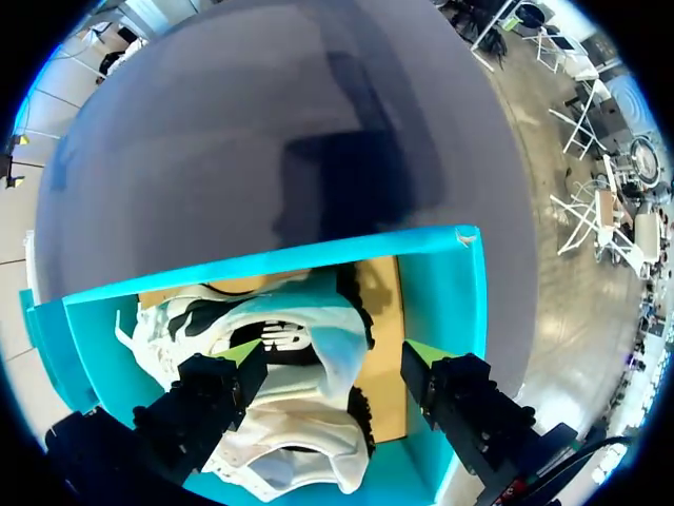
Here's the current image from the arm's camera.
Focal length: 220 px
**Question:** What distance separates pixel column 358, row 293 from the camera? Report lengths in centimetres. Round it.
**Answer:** 23 centimetres

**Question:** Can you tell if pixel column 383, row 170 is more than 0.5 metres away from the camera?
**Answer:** no

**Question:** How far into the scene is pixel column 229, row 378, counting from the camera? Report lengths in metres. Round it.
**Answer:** 0.07 metres

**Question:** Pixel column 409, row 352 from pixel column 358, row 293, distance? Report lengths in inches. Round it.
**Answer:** 5 inches

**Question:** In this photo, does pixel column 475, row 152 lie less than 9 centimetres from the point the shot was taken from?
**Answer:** no

